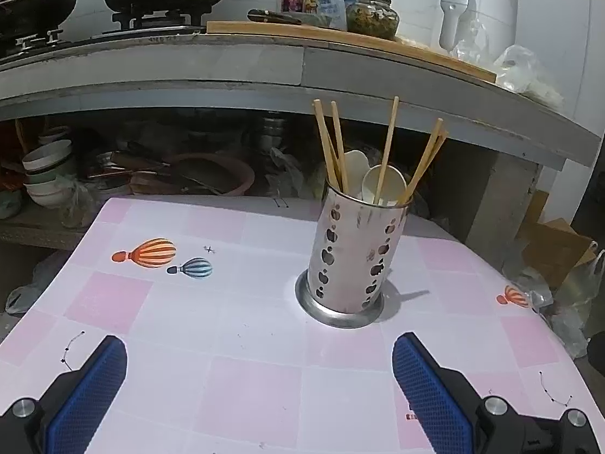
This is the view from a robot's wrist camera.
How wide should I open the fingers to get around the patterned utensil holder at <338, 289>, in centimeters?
About 9.2 cm, judging by the image.

